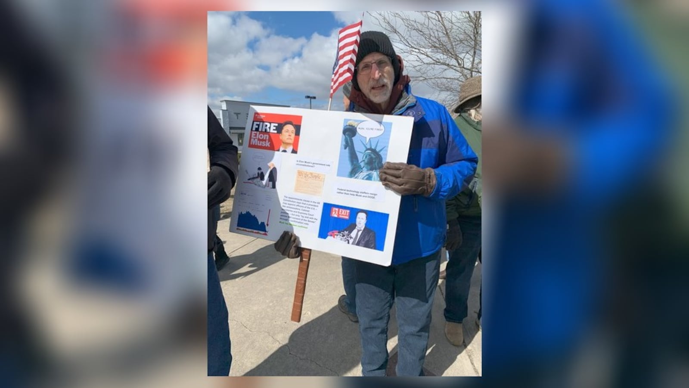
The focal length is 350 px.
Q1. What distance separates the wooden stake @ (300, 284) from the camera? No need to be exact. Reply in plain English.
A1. In camera coordinates, the wooden stake @ (300, 284) has a depth of 166 cm.

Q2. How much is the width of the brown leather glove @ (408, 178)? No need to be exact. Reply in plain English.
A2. To grasp the brown leather glove @ (408, 178), the gripper must open about 12 cm.

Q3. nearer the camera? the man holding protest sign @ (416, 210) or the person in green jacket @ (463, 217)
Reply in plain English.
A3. Depth-wise, of the man holding protest sign @ (416, 210) and the person in green jacket @ (463, 217), the nearer is the man holding protest sign.

